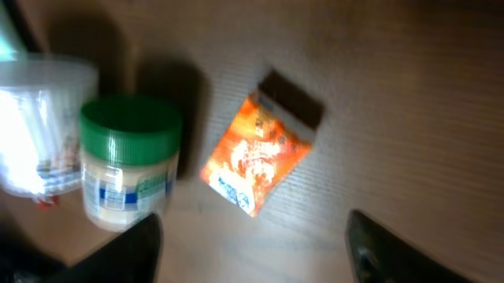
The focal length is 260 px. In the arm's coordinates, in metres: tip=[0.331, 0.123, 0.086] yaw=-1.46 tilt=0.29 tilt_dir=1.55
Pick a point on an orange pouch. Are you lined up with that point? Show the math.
Orange pouch: at (264, 144)
Where the gripper would land: (281, 157)
Offset right in the picture ~ -0.010 m
Offset up in the picture ~ 0.007 m
Picture right, in the arm's axes = (cos(yaw), sin(yaw)) = (cos(-1.46), sin(-1.46)) = (0.111, -0.994)
Picture up, in the arm's axes = (-sin(yaw), cos(yaw)) = (0.994, 0.111)
Move = offset right * picture right + offset up * picture up = -0.010 * (0.111, -0.994) + 0.007 * (0.994, 0.111) = (0.006, 0.011) m
Target = tip + move = (0.331, 0.123) + (0.006, 0.011) = (0.337, 0.134) m
Length of the move = sqrt(0.006**2 + 0.011**2) = 0.013 m
Lined up (within 0.02 m)? 0.013 < 0.02, so yes
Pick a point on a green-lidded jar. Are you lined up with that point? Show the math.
Green-lidded jar: at (130, 125)
Where the gripper would land: (281, 157)
Offset right in the picture ~ -0.093 m
Offset up in the picture ~ 0.016 m
Picture right, in the arm's axes = (cos(yaw), sin(yaw)) = (cos(-1.46), sin(-1.46)) = (0.111, -0.994)
Picture up, in the arm's axes = (-sin(yaw), cos(yaw)) = (0.994, 0.111)
Move = offset right * picture right + offset up * picture up = -0.093 * (0.111, -0.994) + 0.016 * (0.994, 0.111) = (0.006, 0.094) m
Target = tip + move = (0.331, 0.123) + (0.006, 0.094) = (0.337, 0.217) m
Length of the move = sqrt(0.006**2 + 0.094**2) = 0.094 m
Lined up (within 0.02 m)? 0.094 >= 0.02, so no
